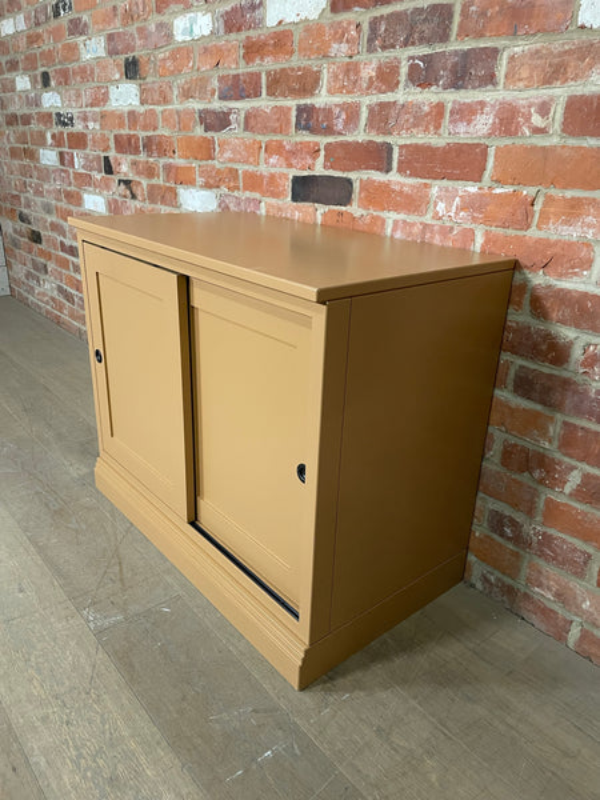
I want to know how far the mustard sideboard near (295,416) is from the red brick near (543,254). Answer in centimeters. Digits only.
47.1
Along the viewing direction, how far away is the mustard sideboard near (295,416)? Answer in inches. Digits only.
51.8
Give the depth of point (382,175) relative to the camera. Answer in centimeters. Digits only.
157.2
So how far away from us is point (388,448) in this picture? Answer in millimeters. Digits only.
1352
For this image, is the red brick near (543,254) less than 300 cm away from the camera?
Yes.
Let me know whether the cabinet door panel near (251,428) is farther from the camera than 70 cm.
Yes.
